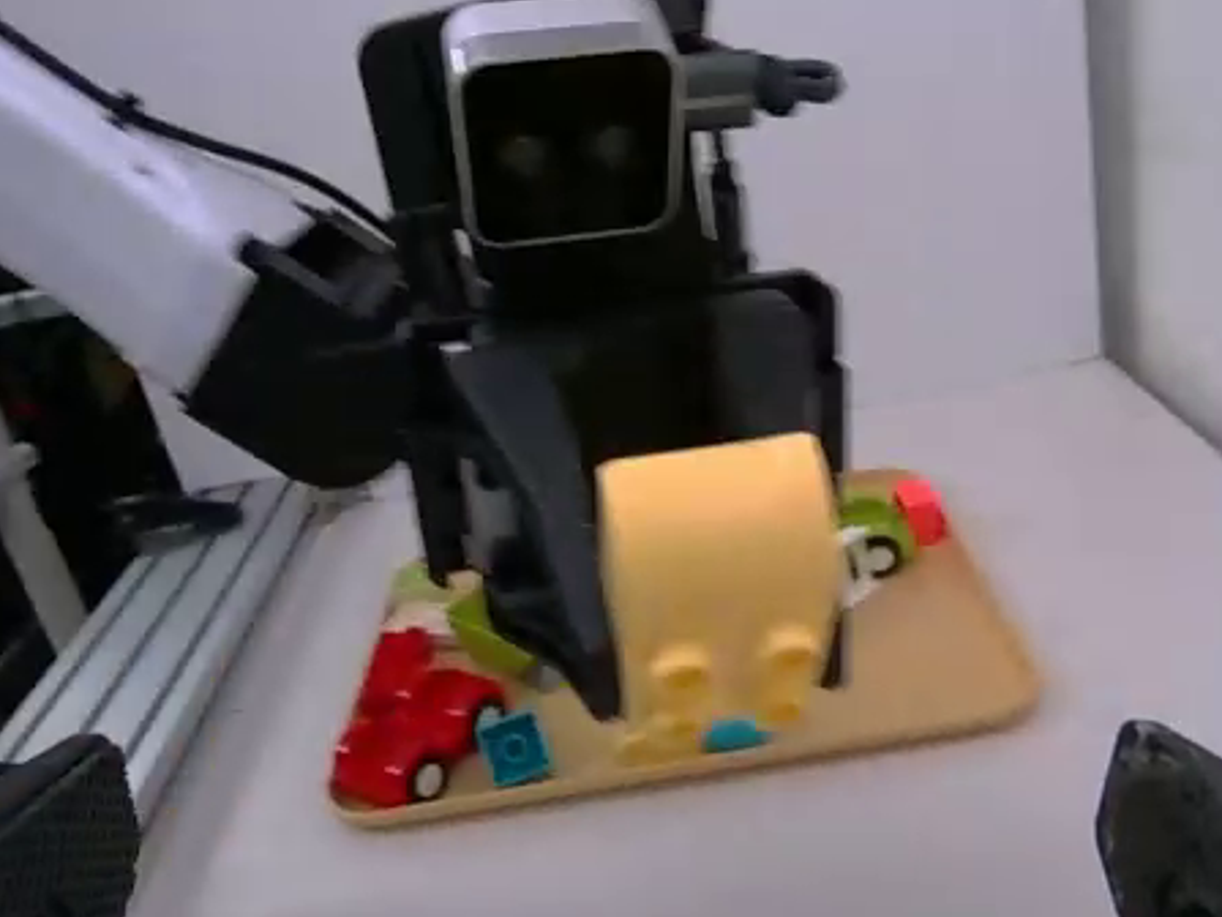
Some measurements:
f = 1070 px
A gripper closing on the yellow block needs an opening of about 3.2 centimeters.
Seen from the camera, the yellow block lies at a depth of 14.9 centimeters.
